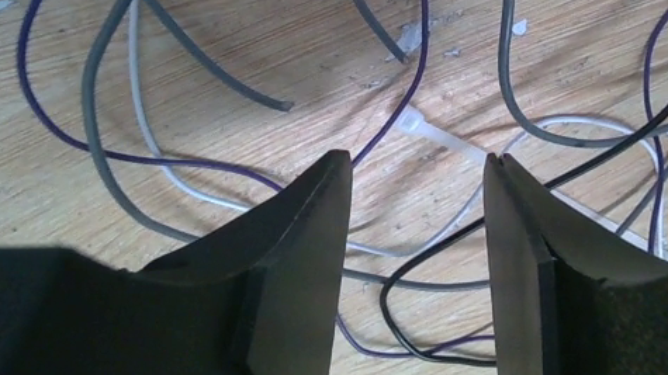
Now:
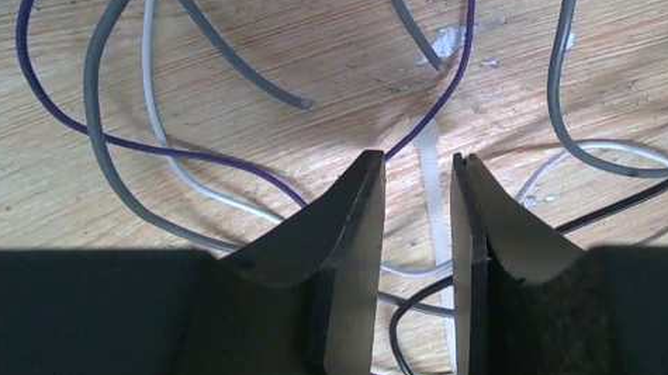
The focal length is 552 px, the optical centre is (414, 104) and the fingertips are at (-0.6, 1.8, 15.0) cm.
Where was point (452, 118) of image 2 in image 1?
[423, 107]
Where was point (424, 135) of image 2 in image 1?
[399, 125]
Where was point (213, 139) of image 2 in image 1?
[203, 146]
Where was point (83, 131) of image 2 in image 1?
[84, 148]
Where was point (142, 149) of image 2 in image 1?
[138, 161]
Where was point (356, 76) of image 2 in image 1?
[330, 76]
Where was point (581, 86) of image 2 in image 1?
[538, 67]
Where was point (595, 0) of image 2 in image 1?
out of view
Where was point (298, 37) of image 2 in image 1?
[274, 44]
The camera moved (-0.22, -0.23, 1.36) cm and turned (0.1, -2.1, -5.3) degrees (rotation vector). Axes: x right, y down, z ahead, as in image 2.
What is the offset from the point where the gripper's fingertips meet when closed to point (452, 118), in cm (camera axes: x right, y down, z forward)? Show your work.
Same point in image 1: (423, 107)
Lens distortion: small
Corrected for the turn = (423, 107) rotated by (-0.1, 2.1, 5.3) degrees = (443, 110)
Shift in x = 443 - 452 = -9 px, too small to triangulate
Estimated depth ≈ 16.2 cm
Right of the camera = (x - centre x) · depth / focal length = (452 - 414) · 16.2 / 552 = 1.1 cm
Down from the camera = (y - centre y) · depth / focal length = (118 - 104) · 16.2 / 552 = 0.4 cm
From the fingertips = (right, down, depth) - fingertips = (1.1, 0.4, 16.2) - (-0.6, 1.8, 15.0) = (1.7, -1.4, 1.2) cm
Between the fingers? no
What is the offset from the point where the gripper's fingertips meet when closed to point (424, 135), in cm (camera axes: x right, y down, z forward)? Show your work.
Same point in image 1: (399, 125)
Lens distortion: small
Corrected for the turn = (399, 125) rotated by (-0.1, 2.1, 5.3) degrees = (417, 125)
Shift in y = 125 - 135 = -10 px
Pixels from centre = 125 - 104 = 21 px
Depth = (focal length · move down - pixels from centre · move ahead) / shift = (552 · (-0.23) - 21 · 1.36) / (-10) = (-126.96 - 28.56) / (-10) = -155.52 / (-10) = 15.6 cm
Right of the camera = (x - centre x) · depth / focal length = (424 - 414) · 15.6 / 552 = 0.3 cm
Down from the camera = (y - centre y) · depth / focal length = (135 - 104) · 15.6 / 552 = 0.9 cm
From the fingertips = (right, down, depth) - fingertips = (0.3, 0.9, 15.6) - (-0.6, 1.8, 15.0) = (0.9, -0.9, 0.6) cm
Between the fingers? maybe
